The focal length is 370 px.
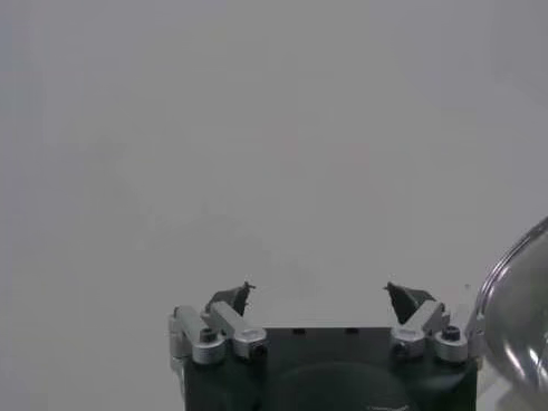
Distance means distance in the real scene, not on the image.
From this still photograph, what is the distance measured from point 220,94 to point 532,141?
0.477 metres

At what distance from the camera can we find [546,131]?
0.543 m

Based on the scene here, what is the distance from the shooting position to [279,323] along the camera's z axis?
0.494m

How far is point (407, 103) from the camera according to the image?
1.734 feet

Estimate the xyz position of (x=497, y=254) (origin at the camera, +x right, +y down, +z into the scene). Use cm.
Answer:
(33.6, 7.3, 52.7)

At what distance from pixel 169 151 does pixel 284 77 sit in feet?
0.597

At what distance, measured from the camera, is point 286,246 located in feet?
1.621

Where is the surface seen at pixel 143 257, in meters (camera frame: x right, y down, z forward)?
(-0.161, 0.065, 0.467)

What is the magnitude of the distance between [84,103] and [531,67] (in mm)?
648

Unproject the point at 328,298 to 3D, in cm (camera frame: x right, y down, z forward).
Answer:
(7.6, 12.8, 49.9)

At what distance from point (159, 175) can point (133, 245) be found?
0.091 meters

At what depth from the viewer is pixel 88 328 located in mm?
457

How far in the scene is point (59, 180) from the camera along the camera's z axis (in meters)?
0.453

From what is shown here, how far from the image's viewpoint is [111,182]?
461 mm

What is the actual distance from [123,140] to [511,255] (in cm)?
44.6

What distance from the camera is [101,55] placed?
0.459m

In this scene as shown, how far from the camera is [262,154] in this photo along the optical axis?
19.39 inches

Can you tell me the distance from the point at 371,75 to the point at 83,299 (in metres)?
0.483
